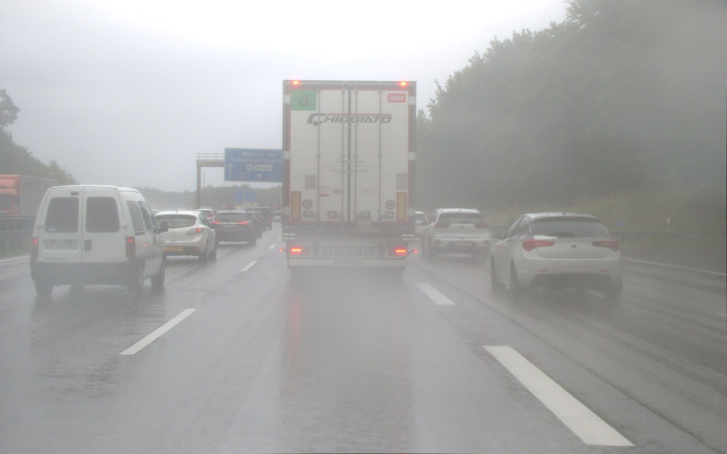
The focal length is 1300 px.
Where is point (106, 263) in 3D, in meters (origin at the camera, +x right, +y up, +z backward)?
(-4.15, -0.66, -21.14)

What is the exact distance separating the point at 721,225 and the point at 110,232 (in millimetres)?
41005

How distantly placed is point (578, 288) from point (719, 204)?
4168cm

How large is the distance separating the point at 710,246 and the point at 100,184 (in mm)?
37957

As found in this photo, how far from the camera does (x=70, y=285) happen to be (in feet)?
71.0

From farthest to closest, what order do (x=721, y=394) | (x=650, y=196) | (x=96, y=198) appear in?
(x=650, y=196) > (x=96, y=198) > (x=721, y=394)

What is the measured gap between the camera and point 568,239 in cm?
1998

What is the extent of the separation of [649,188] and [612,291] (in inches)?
1793

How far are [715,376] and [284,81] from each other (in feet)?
46.9

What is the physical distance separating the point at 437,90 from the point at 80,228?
762cm

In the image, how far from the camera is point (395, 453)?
24901 mm

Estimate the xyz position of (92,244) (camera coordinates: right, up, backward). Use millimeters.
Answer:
(-4380, -363, -21150)

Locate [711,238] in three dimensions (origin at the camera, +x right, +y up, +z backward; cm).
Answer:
(1488, -67, -5503)

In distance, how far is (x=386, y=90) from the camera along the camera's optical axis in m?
25.0

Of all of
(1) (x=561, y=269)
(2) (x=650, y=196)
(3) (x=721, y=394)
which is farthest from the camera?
(2) (x=650, y=196)

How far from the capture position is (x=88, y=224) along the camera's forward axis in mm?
21120

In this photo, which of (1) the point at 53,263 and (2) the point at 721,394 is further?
(1) the point at 53,263

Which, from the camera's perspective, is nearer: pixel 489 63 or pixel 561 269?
pixel 561 269

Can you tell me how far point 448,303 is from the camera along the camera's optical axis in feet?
67.7

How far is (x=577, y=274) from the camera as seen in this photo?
1966 centimetres

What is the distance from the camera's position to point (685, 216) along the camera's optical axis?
60434 millimetres

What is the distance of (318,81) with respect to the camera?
25.0 m

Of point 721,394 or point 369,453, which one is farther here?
point 369,453
